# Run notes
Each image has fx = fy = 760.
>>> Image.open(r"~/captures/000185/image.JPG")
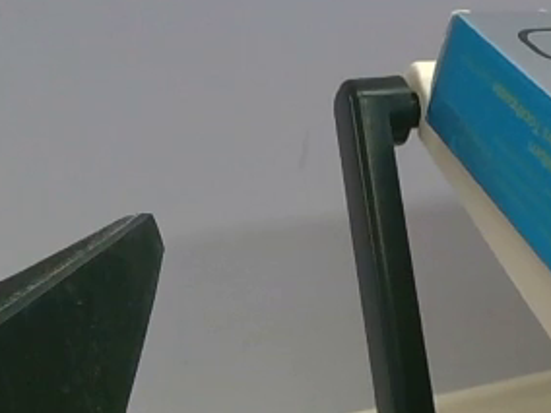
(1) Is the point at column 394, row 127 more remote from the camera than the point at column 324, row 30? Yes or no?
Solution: no
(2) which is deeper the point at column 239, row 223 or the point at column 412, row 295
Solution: the point at column 239, row 223
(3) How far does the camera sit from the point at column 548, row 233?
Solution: ~19.4 centimetres
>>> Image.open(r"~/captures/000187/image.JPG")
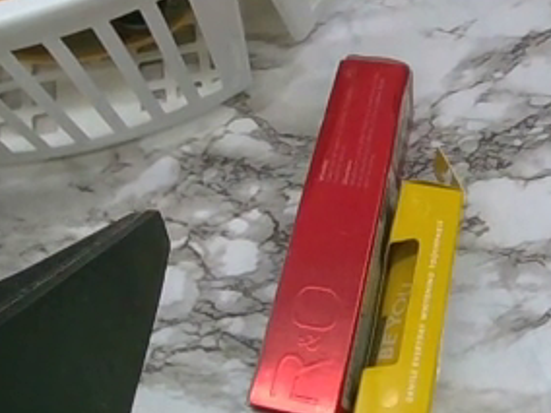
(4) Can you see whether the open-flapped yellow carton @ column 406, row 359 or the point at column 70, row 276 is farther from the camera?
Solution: the open-flapped yellow carton @ column 406, row 359
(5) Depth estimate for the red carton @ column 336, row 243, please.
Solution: ~36.8 centimetres
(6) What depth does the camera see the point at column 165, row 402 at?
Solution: ~40.3 centimetres
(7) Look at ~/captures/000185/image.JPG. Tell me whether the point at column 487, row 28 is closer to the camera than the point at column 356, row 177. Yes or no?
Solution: yes
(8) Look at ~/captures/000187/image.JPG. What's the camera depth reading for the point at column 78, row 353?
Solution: ~12.0 centimetres
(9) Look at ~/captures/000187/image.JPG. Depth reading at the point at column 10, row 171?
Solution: ~47.2 centimetres
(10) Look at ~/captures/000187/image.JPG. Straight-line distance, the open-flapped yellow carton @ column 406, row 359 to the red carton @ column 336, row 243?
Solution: ~6.3 centimetres
